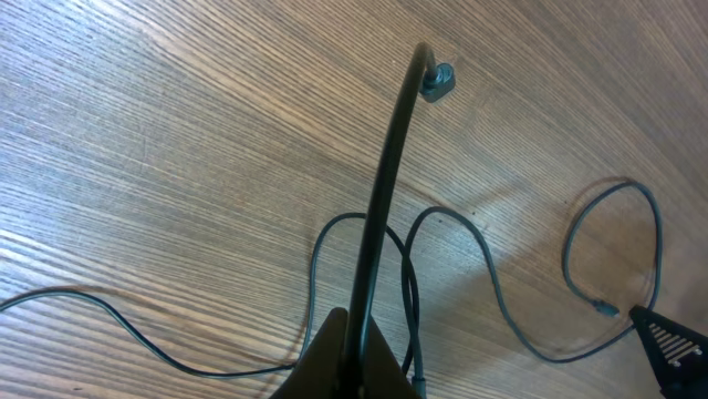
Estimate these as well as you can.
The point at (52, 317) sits 8.3 inches from the camera.
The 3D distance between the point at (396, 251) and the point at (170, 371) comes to 7.1 inches.
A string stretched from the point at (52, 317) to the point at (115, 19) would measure 6.9 inches.
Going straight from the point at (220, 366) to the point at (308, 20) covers 9.4 inches.
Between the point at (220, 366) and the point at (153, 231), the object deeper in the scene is the point at (220, 366).
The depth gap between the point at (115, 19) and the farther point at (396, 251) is 3.7 inches.
